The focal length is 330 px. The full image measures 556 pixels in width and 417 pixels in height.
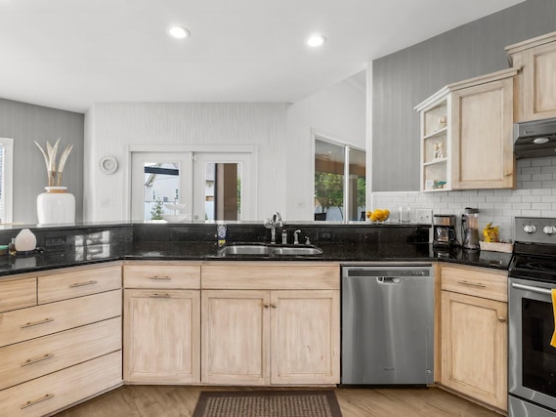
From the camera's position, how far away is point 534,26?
250 centimetres

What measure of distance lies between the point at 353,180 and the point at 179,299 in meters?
4.78

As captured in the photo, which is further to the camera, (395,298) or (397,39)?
(397,39)

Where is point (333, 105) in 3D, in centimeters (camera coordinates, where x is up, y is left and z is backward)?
(185, -100, -596)

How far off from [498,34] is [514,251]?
1.72 meters

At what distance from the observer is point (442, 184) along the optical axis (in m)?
2.69

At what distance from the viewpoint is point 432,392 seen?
84.1 inches

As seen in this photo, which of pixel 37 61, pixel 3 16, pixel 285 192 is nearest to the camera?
pixel 3 16

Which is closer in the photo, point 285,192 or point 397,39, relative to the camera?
point 397,39

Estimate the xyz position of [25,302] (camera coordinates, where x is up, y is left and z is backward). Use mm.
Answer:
(-485, 1305, -1665)

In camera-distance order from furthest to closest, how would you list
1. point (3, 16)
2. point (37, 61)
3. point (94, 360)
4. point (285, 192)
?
point (285, 192)
point (37, 61)
point (3, 16)
point (94, 360)

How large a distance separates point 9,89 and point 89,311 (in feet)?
13.5

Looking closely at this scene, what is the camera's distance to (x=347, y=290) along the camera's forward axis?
2084 millimetres

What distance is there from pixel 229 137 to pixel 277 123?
0.75 meters

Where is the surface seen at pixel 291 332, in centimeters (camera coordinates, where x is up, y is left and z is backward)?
(-78, -8, -208)

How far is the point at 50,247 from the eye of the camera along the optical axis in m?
2.22

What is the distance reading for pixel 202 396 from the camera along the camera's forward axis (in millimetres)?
2044

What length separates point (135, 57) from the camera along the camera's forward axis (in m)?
3.42

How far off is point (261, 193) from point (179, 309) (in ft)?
9.99

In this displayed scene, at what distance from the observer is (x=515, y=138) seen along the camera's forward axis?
205 cm

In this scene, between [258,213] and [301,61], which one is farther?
[258,213]

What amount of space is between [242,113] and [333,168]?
6.34ft

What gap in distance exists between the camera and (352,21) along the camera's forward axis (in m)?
2.80
